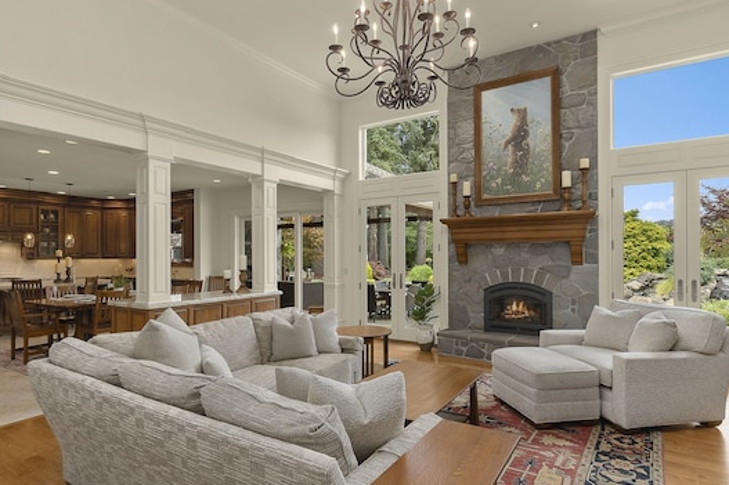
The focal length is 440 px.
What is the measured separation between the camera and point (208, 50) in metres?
5.08

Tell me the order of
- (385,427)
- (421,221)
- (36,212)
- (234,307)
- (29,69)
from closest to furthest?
(385,427) < (29,69) < (234,307) < (421,221) < (36,212)

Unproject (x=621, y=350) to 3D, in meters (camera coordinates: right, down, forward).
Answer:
(2.27, 0.96, 3.80)

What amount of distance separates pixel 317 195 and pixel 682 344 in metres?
5.81

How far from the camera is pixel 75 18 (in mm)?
3849

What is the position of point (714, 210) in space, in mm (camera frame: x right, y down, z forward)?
(3703, -331, 4625)

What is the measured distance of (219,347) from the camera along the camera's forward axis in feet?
11.0

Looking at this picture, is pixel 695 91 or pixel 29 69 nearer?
pixel 29 69

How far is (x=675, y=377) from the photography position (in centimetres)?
319

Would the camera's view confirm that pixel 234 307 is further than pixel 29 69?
Yes

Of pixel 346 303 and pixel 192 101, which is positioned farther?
pixel 346 303

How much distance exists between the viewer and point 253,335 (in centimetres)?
372

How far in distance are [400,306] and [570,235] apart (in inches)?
105

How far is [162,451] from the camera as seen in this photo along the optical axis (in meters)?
1.63

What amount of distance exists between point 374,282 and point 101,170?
15.8 ft

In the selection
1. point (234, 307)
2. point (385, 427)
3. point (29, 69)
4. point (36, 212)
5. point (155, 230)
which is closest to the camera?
point (385, 427)

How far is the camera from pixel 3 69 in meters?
3.40

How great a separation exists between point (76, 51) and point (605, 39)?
5561mm

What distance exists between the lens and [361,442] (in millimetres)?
1614

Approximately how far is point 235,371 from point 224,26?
388 cm

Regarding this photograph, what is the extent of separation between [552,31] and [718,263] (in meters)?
3.20

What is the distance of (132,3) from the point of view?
14.1ft

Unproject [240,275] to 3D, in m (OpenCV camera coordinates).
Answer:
(-2.34, 0.64, 8.20)
